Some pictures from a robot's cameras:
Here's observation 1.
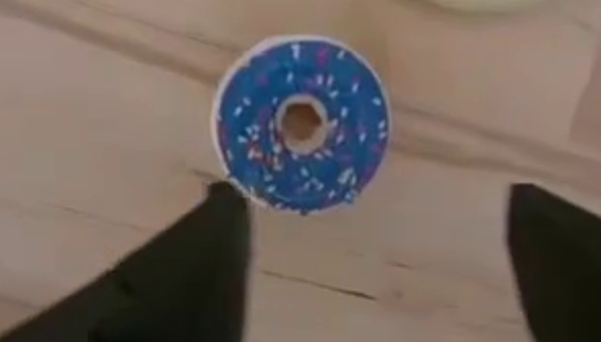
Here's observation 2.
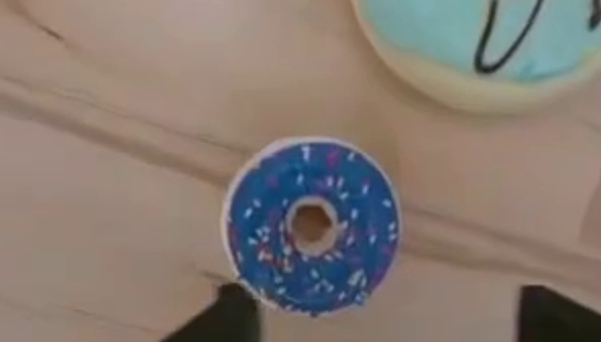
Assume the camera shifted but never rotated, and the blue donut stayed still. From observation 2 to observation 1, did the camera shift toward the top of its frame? no
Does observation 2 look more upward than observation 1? yes
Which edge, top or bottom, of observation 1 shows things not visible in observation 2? bottom
